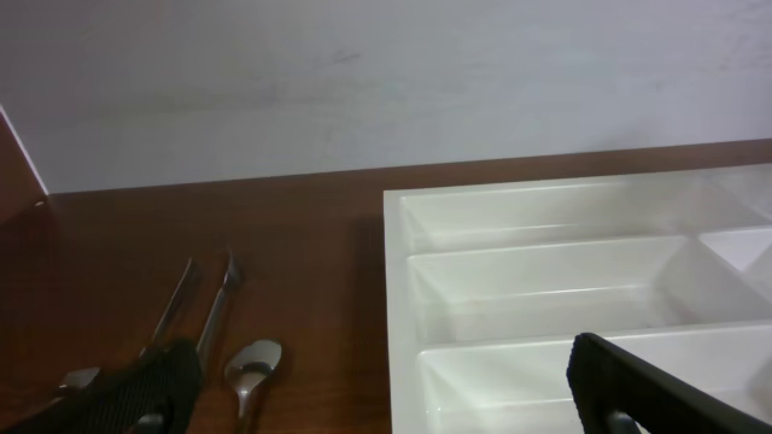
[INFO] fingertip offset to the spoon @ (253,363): Left by 10.4 centimeters / down by 16.4 centimeters / forward by 15.3 centimeters
